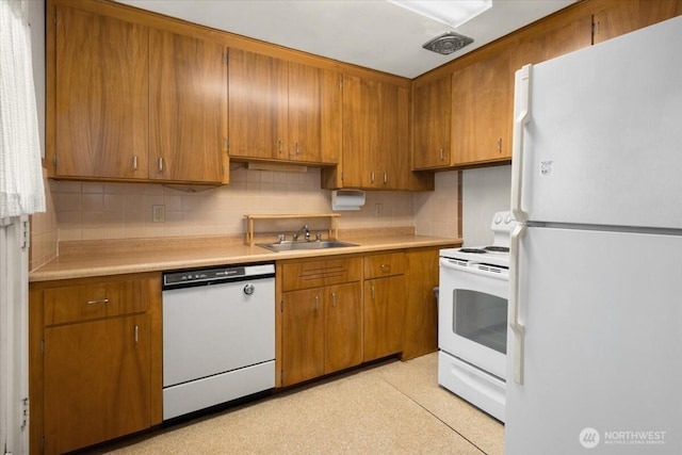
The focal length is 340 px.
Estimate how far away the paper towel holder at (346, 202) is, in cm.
307.0
